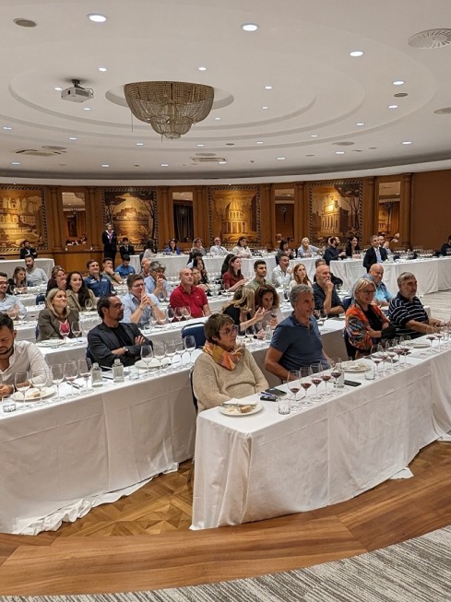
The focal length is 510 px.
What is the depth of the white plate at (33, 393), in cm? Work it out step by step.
Edges: (10, 396), (55, 393)
True size ≈ 31.0 cm
Size in the image = √((55 − 10)² + (396 − 393)²) = 45 px
Depth = focal length × true size / size in the image = 510 × 31.0 / 45 = 351.3 cm
